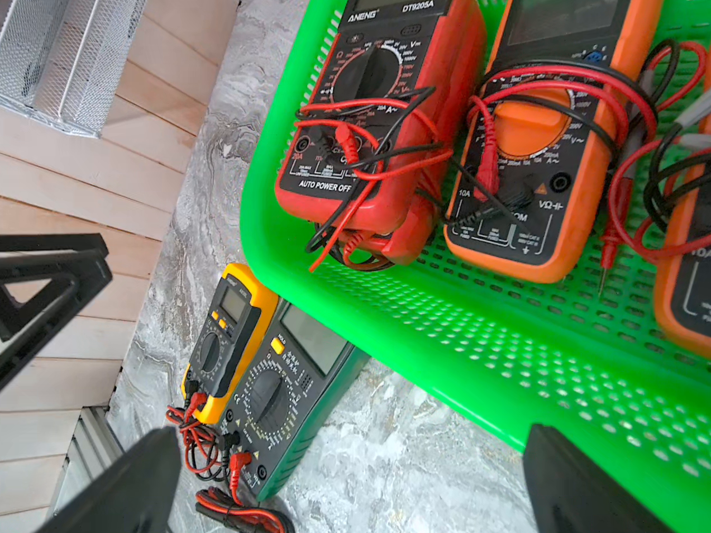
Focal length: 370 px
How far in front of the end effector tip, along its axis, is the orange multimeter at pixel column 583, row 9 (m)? 0.172 m
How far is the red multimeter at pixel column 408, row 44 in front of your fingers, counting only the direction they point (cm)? 18.0 cm
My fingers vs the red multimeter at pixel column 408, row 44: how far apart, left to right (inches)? right by 1.1 in
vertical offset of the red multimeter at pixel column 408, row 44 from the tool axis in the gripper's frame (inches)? up by 3.3 in
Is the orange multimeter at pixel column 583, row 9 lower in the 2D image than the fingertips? no
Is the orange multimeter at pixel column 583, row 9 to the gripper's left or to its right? right
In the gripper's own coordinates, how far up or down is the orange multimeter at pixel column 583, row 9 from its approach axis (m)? up by 0.100 m
